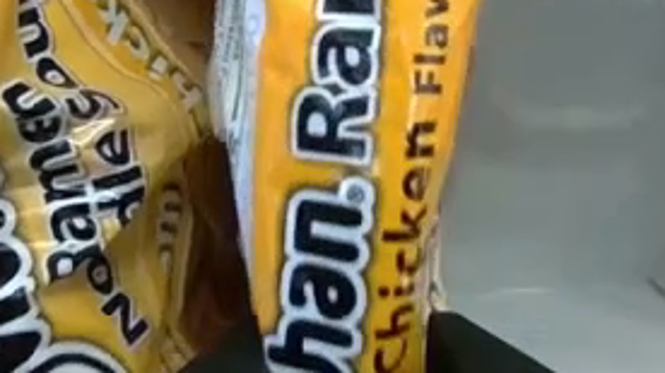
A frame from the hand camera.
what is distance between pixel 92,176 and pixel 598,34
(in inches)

Straight line: 5.4 inches.

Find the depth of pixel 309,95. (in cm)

About 7.9 centimeters.

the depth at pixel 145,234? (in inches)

Depth: 4.3 inches.

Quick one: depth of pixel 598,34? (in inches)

Somewhere near 7.7 inches.

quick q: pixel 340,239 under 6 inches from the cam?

yes

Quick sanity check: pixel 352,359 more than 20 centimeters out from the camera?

no

